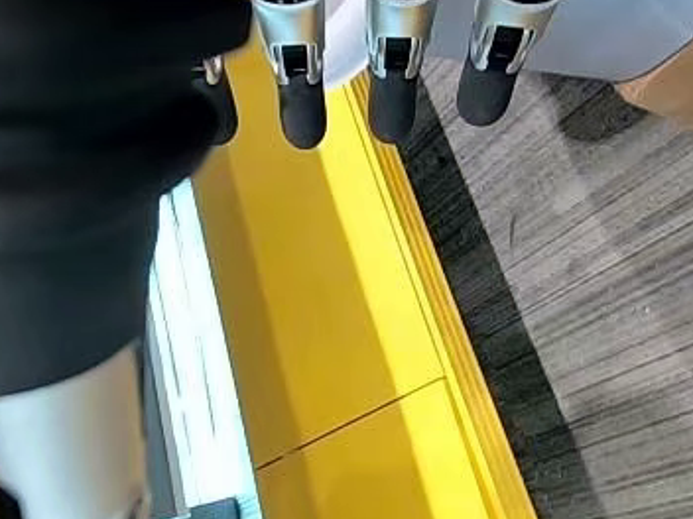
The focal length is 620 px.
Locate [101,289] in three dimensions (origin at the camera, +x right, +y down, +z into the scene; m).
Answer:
(-0.024, 0.003, 0.062)

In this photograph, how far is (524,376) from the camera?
693 millimetres

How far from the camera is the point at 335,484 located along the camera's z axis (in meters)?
0.626

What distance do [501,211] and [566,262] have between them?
103 mm

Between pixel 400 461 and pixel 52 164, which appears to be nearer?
pixel 52 164

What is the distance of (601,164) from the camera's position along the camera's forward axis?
2.110 feet

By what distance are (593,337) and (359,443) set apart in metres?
0.262

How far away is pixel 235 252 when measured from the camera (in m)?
0.810

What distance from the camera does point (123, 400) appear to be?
0.235 feet

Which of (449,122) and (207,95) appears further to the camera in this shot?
(449,122)

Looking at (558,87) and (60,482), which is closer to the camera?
(60,482)

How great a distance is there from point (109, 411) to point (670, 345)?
613 millimetres

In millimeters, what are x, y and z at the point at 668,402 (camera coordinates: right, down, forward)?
(299, 132, 582)

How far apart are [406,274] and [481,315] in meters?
0.204

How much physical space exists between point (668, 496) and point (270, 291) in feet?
1.494

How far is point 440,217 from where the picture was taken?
0.800 metres

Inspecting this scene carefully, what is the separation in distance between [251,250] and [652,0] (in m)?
0.517

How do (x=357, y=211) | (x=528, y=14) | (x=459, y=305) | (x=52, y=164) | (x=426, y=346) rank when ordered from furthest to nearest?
(x=459, y=305)
(x=357, y=211)
(x=426, y=346)
(x=528, y=14)
(x=52, y=164)

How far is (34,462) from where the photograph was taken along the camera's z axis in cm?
6.7

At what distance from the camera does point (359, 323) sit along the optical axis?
2.030 ft

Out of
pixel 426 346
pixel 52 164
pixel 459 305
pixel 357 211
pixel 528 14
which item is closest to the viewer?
pixel 52 164

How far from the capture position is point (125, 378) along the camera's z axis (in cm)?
7.1

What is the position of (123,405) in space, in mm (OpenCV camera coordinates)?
(-26, 17, 72)
